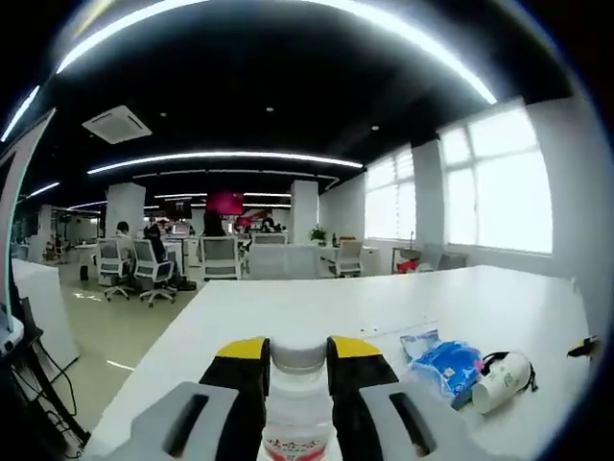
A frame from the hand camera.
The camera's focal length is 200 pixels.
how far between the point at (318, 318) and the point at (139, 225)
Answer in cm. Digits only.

516.2

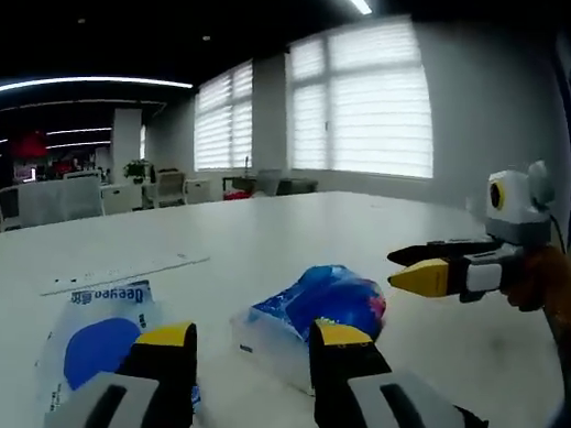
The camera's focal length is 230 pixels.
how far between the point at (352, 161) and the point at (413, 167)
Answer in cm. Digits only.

65.7

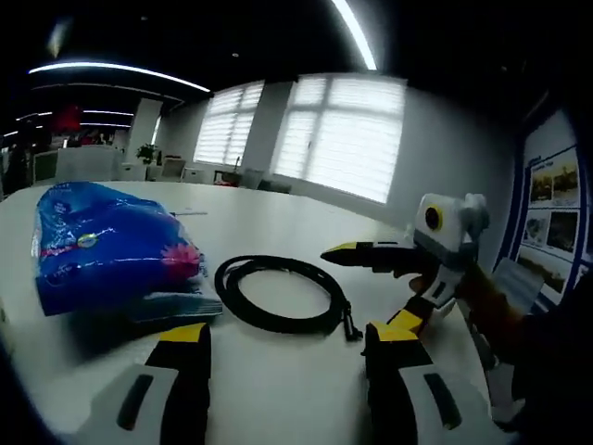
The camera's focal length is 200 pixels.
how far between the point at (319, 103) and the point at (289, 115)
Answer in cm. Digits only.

49.9

